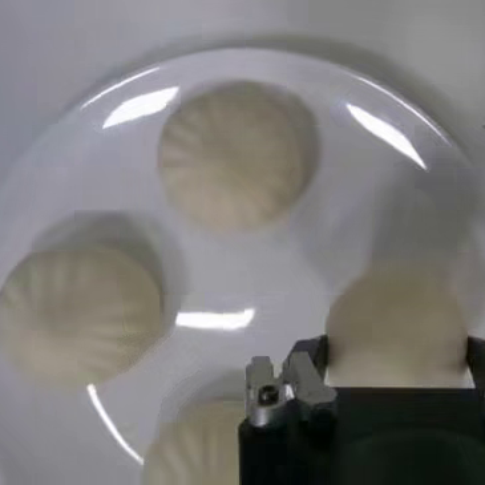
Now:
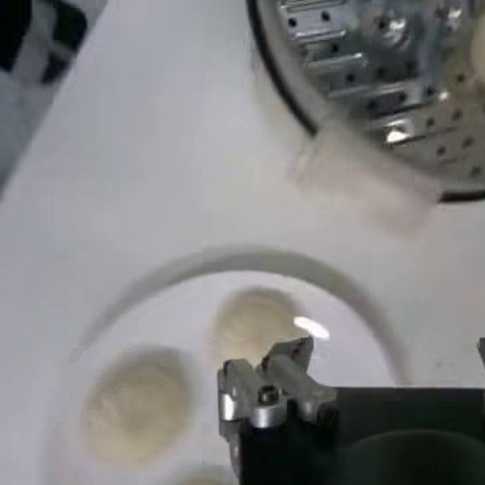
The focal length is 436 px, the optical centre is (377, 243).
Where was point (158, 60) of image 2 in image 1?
out of view
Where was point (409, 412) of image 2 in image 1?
on the gripper
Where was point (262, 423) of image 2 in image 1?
on the gripper
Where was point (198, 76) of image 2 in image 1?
out of view
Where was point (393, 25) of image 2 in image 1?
out of view
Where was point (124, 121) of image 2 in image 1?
out of view
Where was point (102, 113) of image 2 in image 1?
out of view
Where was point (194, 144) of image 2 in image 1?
out of view
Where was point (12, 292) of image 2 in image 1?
out of view
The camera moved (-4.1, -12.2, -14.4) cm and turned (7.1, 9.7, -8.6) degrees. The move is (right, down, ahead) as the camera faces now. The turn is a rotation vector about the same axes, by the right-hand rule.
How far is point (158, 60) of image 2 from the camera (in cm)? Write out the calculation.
In image 1: out of view, so can't triangulate
Estimated depth ≈ 40.9 cm
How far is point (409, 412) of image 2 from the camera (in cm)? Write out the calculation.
In image 1: it moves with the camera, so can't triangulate
Estimated depth ≈ 15.3 cm
